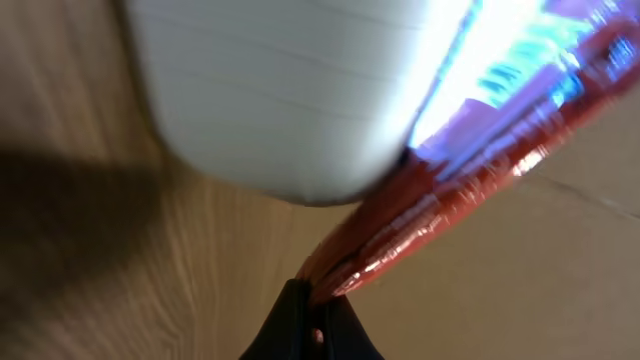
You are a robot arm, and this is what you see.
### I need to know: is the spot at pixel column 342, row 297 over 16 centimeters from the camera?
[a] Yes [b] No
[b] No

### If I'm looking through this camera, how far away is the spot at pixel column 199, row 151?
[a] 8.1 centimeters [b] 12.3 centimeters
[a] 8.1 centimeters

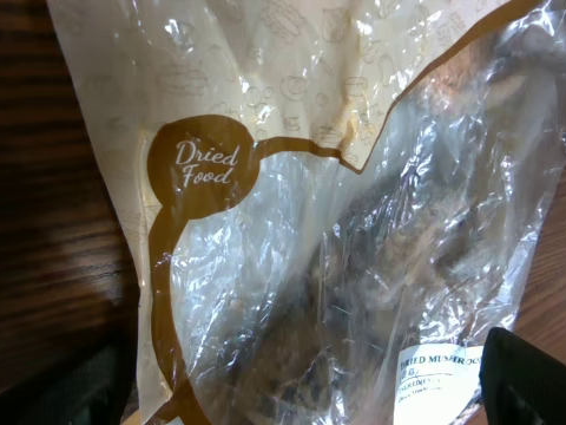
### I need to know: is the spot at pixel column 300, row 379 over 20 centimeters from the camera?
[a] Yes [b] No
[b] No

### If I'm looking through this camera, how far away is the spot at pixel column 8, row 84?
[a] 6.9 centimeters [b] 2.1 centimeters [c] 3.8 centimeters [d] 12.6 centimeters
[a] 6.9 centimeters

